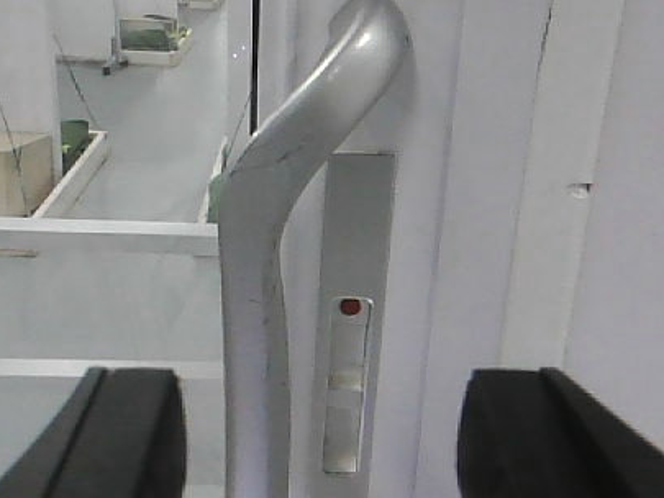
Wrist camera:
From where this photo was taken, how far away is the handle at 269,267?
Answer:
Seen from the camera, the handle at 269,267 lies at a depth of 283 millimeters.
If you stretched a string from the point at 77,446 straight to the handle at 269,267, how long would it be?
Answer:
As the crow flies, the point at 77,446 to the handle at 269,267 is 191 millimeters.
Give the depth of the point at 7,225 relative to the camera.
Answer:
The distance between the lens and the point at 7,225 is 350 millimeters.
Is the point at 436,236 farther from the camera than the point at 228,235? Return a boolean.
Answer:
true
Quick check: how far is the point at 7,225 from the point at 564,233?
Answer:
The segment joining the point at 7,225 and the point at 564,233 has a length of 241 millimeters.
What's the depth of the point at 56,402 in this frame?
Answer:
The point at 56,402 has a depth from the camera of 376 millimeters.
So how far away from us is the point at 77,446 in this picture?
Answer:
The camera sees the point at 77,446 at a depth of 93 millimeters.
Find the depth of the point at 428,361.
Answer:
From the lens, the point at 428,361 is about 365 millimeters away.
